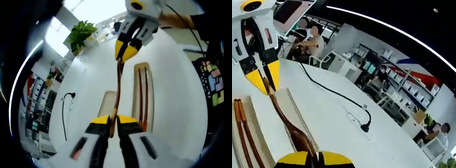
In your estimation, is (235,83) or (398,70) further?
(398,70)

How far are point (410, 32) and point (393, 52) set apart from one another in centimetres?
157.4

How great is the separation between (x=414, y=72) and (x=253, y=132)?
522.6 cm

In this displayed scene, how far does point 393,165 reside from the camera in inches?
13.82

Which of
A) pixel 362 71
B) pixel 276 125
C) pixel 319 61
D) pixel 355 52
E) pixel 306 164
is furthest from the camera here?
pixel 355 52

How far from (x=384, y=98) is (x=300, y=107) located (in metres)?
2.920

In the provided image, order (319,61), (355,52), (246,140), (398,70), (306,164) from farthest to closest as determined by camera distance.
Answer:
1. (355,52)
2. (398,70)
3. (319,61)
4. (246,140)
5. (306,164)

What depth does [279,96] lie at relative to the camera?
31.3 centimetres

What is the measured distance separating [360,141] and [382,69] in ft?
15.072

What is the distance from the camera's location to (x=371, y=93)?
4045mm

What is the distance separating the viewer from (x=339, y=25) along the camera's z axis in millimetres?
5758

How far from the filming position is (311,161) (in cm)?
9.7

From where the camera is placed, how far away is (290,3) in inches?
23.51

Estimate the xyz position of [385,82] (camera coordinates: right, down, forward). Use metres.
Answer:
(1.572, -0.099, 4.535)

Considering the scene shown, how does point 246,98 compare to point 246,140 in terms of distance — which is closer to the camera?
point 246,140

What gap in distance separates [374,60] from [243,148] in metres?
3.995

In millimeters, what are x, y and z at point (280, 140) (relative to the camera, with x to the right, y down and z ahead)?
(-117, 107, 194)

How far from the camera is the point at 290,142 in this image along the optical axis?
20.7cm

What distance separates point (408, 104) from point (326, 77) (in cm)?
256.2

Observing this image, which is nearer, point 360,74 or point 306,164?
point 306,164

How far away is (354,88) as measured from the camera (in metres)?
0.972

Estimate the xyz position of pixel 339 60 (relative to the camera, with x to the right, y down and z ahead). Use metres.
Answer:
(-0.118, -0.648, 3.431)

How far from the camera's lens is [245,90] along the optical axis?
0.773 feet
